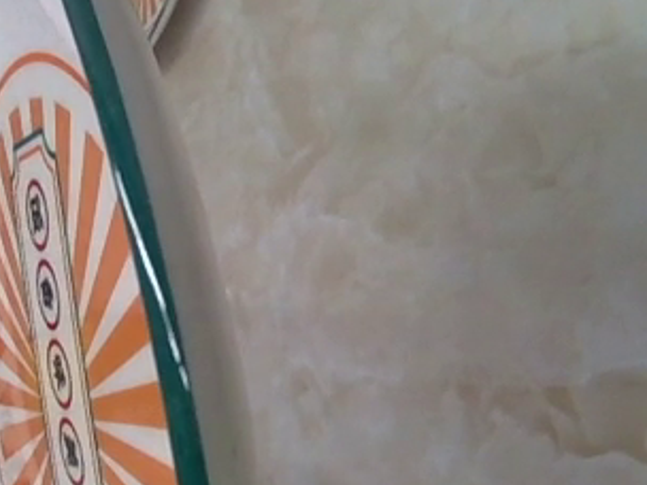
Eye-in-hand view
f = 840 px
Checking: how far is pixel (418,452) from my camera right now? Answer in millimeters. 311
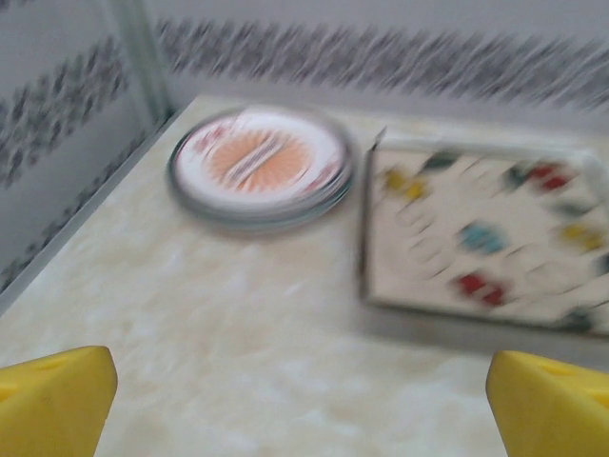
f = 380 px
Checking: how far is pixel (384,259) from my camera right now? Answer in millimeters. 284
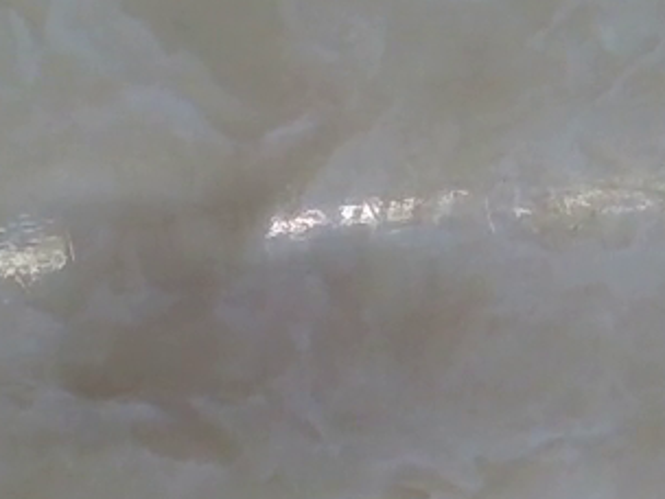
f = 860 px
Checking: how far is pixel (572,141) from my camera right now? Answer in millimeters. 238
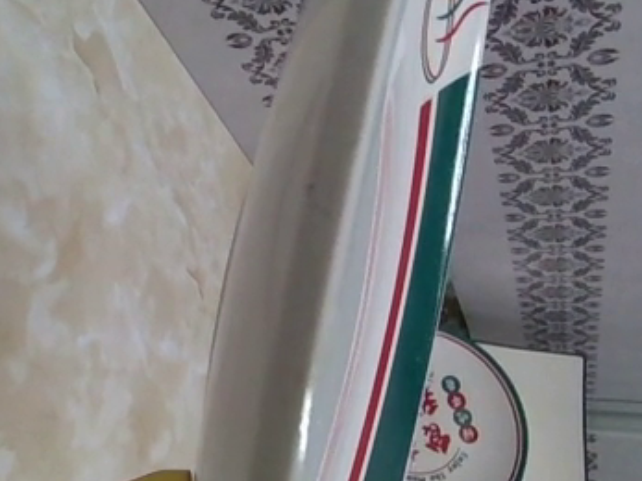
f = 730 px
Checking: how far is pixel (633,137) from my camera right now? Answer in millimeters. 479
